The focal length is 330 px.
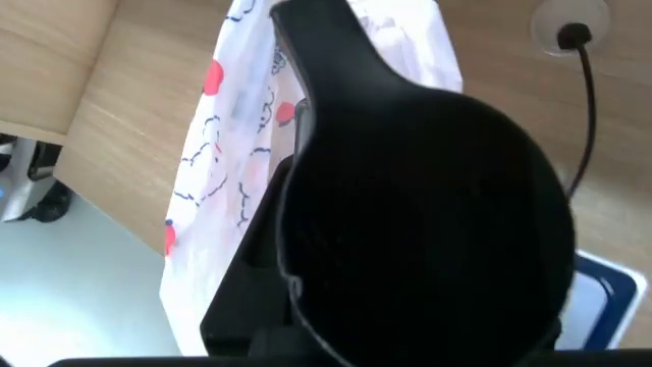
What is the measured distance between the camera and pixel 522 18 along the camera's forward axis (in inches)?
12.09

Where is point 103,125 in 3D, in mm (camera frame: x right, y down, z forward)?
(-333, -85, 497)

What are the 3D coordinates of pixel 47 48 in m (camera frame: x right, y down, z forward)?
(-0.401, -0.194, 0.477)

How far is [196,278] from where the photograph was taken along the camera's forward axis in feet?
0.934

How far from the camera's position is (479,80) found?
0.312m

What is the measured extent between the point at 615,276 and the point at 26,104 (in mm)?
706

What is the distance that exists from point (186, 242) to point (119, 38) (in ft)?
1.361

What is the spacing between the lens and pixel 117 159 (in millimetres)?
474

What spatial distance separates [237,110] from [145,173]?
0.234 m

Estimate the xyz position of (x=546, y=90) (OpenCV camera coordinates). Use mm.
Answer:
(194, -81, 289)

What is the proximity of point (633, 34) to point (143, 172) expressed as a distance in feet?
1.781

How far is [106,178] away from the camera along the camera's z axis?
1.565 ft

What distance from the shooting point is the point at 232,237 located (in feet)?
1.065

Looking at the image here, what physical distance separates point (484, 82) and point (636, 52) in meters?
0.113

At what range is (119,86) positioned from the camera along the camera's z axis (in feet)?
1.627

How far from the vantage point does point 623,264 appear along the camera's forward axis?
0.823 feet

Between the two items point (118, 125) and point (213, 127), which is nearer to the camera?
point (213, 127)

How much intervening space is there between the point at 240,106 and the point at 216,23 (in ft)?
0.706

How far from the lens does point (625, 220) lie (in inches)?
10.04

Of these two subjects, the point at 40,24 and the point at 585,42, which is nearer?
the point at 585,42

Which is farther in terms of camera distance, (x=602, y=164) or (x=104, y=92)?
(x=104, y=92)
